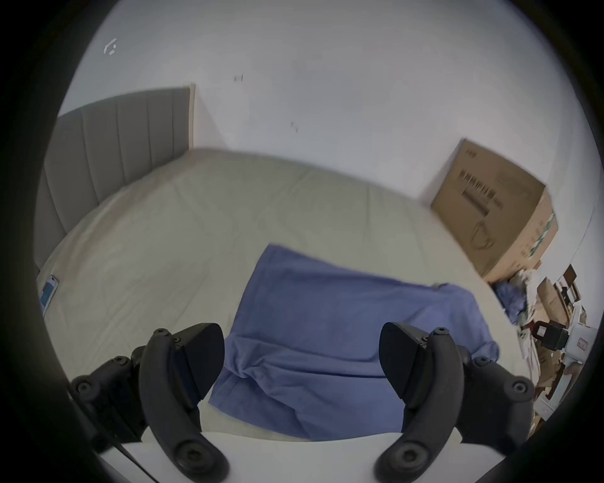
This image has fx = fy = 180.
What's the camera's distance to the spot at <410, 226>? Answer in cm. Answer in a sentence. The spot at <410, 226> lies at roughly 60.6 cm from the camera.
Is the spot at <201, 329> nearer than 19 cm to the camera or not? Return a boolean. True
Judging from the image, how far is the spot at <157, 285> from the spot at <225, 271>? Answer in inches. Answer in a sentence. The distance from the spot at <157, 285> to the spot at <225, 271> is 5.1 in.
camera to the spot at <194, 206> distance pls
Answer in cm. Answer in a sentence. Looking through the camera, the spot at <194, 206> is about 41.2 cm away.
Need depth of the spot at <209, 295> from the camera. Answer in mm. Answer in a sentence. The depth of the spot at <209, 295> is 255 mm.
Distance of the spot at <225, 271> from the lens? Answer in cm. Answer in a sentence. The camera is separated from the spot at <225, 271> by 29.7 cm.
